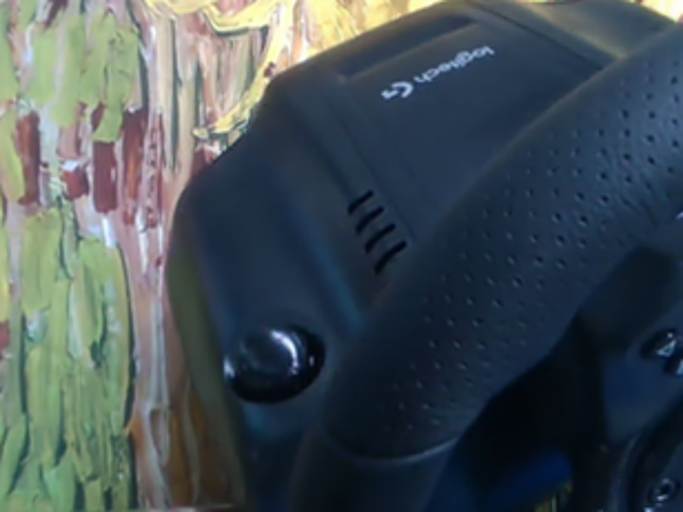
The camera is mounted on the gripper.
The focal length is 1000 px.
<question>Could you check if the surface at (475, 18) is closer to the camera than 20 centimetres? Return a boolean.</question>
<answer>false</answer>
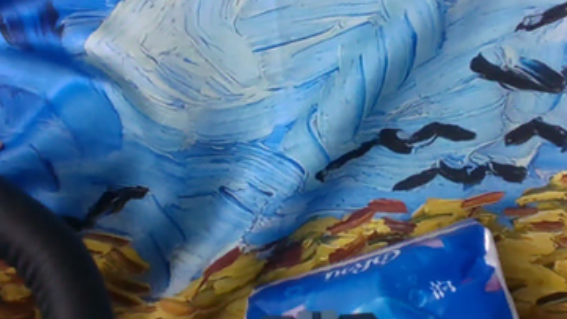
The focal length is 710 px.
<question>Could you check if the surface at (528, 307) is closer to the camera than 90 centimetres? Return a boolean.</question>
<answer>true</answer>
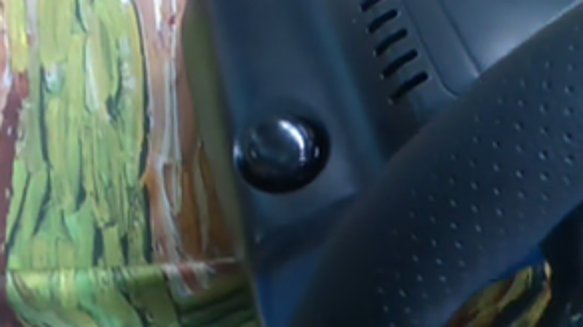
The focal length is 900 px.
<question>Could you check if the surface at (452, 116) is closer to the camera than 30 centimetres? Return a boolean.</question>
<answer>true</answer>
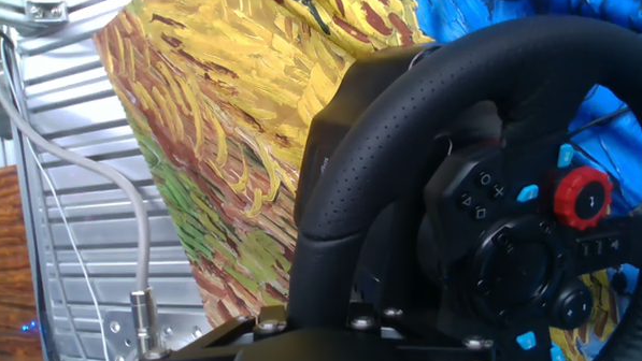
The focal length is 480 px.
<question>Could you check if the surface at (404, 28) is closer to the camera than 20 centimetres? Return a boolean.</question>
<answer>false</answer>
